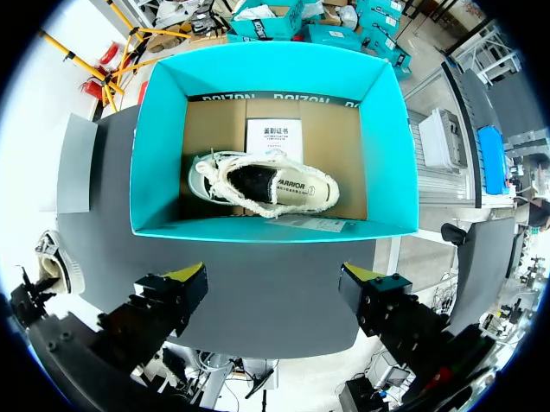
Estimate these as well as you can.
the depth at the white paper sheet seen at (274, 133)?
That's 34.3 centimetres.

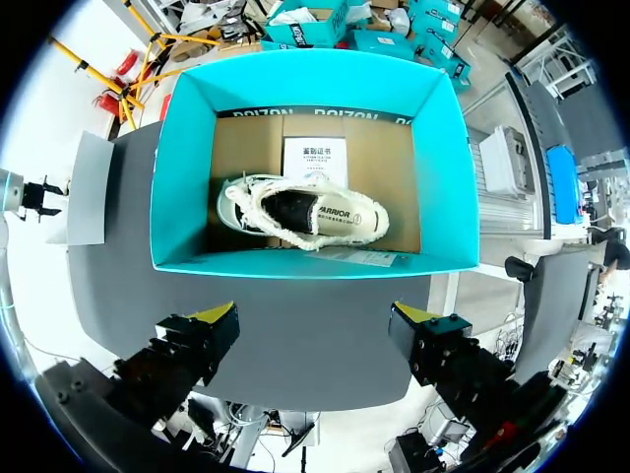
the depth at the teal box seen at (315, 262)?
That's 23.8 centimetres.

